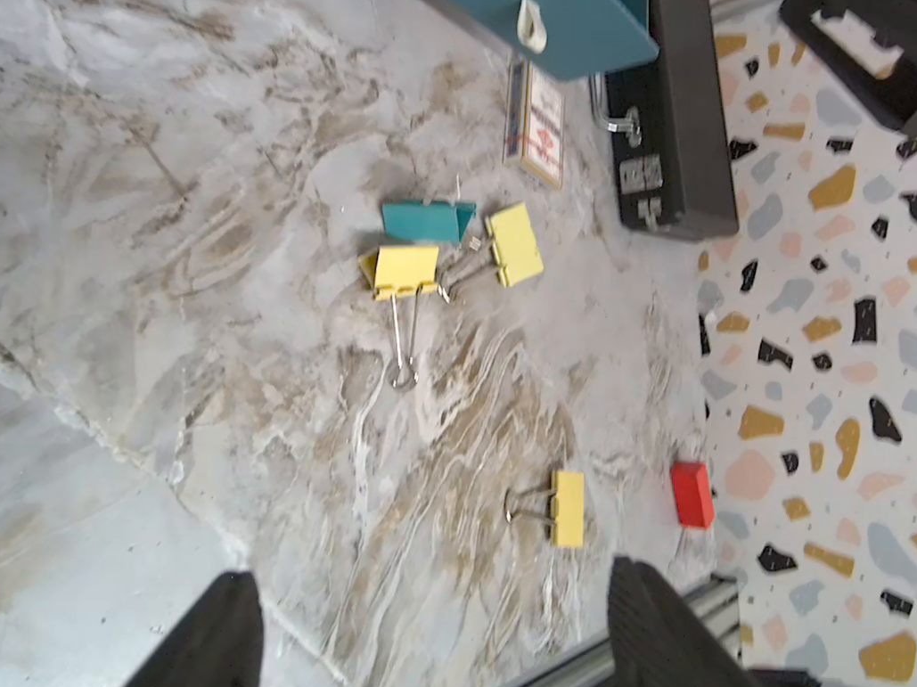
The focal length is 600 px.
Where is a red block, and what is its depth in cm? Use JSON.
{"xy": [694, 507], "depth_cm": 62.9}
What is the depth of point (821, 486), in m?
0.719
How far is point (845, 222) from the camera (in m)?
0.734
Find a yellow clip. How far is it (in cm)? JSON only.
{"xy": [511, 224], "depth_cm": 43.4}
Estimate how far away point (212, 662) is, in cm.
7.6
